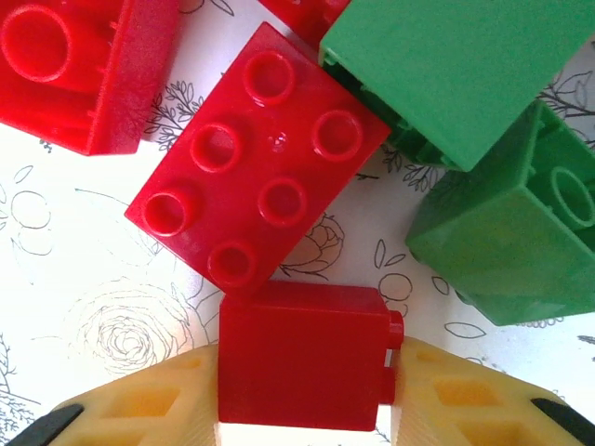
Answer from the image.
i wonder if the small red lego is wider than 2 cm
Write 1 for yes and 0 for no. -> 1
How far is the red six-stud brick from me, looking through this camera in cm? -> 7.2
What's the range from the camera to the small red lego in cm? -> 8.0
